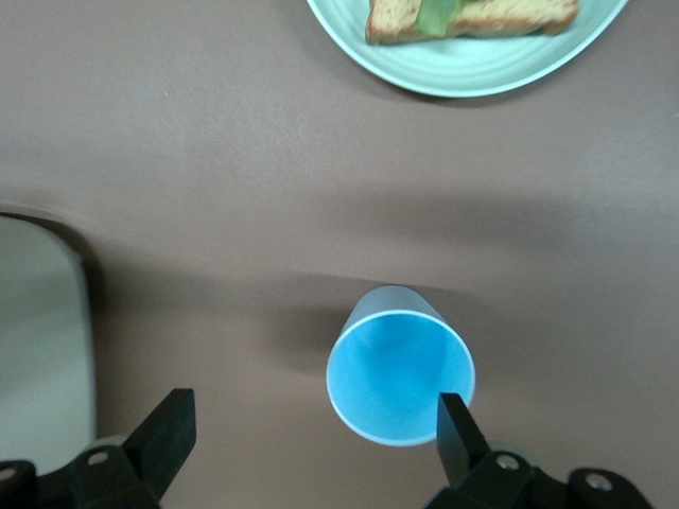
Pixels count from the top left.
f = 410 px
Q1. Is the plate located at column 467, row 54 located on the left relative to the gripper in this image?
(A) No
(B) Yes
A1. (A) No

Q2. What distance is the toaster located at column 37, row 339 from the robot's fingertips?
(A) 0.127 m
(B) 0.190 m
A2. (B) 0.190 m

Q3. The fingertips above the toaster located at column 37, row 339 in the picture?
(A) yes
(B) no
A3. (B) no

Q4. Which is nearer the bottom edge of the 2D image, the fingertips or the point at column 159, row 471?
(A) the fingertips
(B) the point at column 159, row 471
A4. (B) the point at column 159, row 471

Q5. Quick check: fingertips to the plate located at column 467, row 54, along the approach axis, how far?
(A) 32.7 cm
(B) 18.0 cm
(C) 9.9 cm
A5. (C) 9.9 cm

